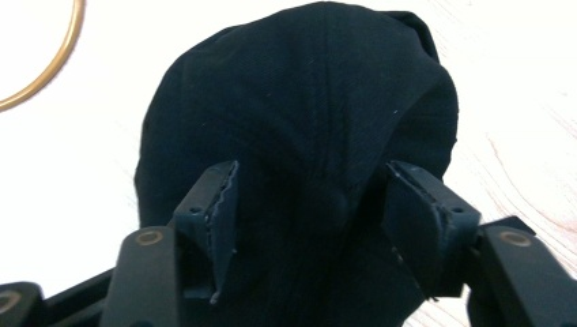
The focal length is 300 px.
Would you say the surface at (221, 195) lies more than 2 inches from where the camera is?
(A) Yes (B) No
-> A
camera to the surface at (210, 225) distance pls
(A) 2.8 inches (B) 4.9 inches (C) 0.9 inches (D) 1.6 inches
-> A
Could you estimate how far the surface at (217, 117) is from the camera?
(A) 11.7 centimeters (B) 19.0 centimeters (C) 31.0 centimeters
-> A
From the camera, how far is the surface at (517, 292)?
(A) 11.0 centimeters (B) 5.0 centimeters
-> B
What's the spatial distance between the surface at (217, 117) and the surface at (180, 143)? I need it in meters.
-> 0.023 meters
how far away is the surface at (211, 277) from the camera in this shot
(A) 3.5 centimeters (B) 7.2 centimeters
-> B
